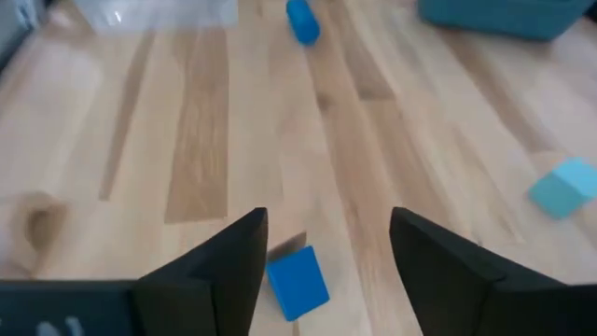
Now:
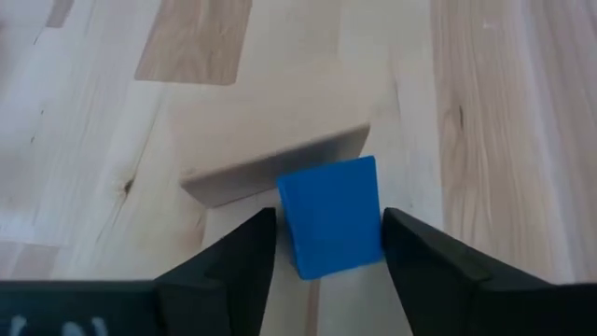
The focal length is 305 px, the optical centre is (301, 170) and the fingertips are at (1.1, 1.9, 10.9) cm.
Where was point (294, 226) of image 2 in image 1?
[278, 289]
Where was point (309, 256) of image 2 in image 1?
[289, 307]
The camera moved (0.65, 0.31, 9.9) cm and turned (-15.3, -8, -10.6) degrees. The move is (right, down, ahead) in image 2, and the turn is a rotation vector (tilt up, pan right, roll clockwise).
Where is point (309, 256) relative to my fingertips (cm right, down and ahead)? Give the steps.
Same point in image 1: (289, 307)
Lens distortion: small
Without the rotation = (289, 307) rotated by (15.3, 8, 10.6) degrees = (315, 218)
Shift in y = 218 - 256 = -38 px
Pixels from centre = 218 - 170 = 48 px
Depth = (focal length × move down - pixels from centre × move ahead) / shift = (305 × 0.31 - 48 × 9.9) / (-38) = (94.55 - 475.2) / (-38) = -380.65 / (-38) = 10.0 cm
Right of the camera = (x - centre x) × depth / focal length = (309 - 301) × 10.0 / 305 = 0.3 cm
Down from the camera = (y - centre y) × depth / focal length = (256 - 170) × 10.0 / 305 = 2.8 cm
Offset = (right, down, depth) - fingertips = (0.3, 2.8, 10.0) - (1.1, 1.9, 10.9) = (-0.8, 0.9, -0.9) cm
Between the fingers? yes
